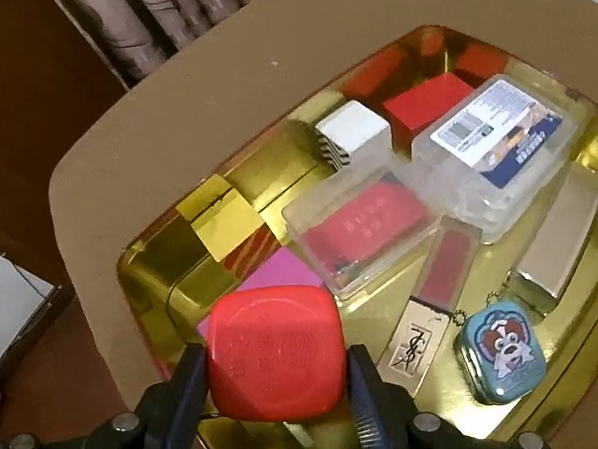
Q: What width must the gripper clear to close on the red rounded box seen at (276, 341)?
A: Roughly 47 millimeters.
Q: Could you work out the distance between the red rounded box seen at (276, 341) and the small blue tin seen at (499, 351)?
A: Roughly 89 millimeters.
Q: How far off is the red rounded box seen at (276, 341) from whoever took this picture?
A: Roughly 122 millimeters.
